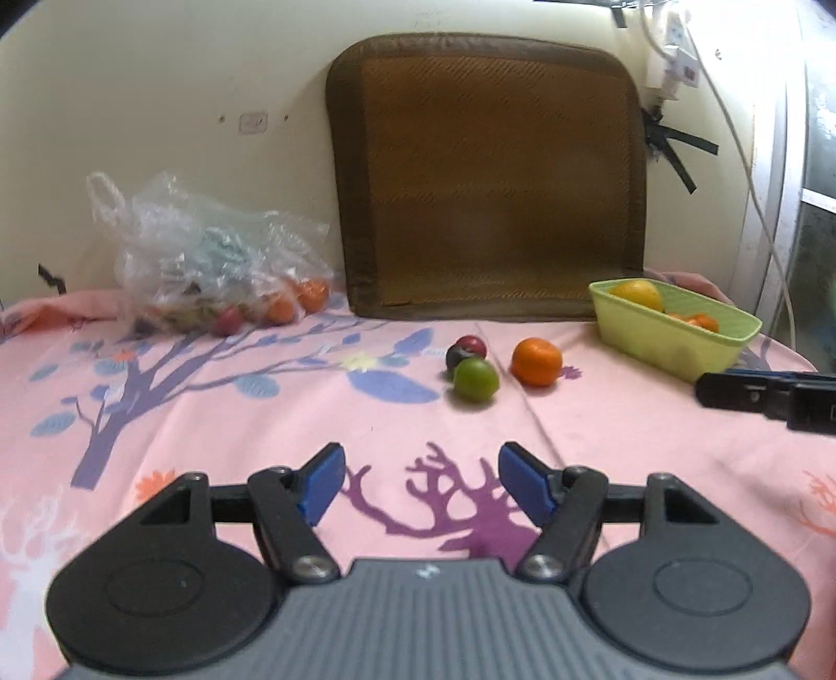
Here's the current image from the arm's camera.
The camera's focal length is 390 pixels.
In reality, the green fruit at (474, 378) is 3 cm wide.
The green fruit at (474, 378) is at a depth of 25 cm.
